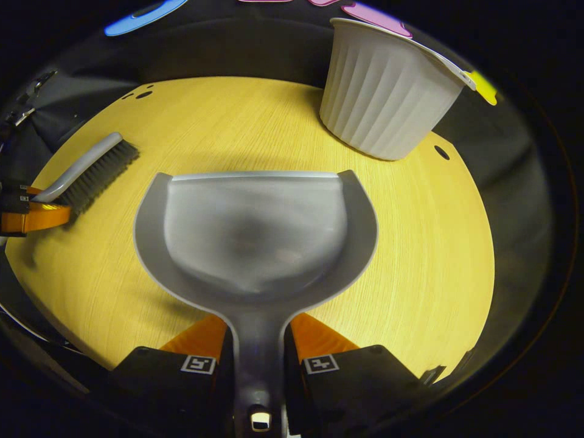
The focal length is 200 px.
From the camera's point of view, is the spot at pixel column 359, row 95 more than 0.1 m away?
Yes
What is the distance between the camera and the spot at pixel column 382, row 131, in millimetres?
215
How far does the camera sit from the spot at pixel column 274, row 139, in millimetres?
248
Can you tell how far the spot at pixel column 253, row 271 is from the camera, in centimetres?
15.5
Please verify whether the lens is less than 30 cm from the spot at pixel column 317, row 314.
Yes
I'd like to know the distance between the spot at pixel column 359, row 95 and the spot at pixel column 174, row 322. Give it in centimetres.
34.5
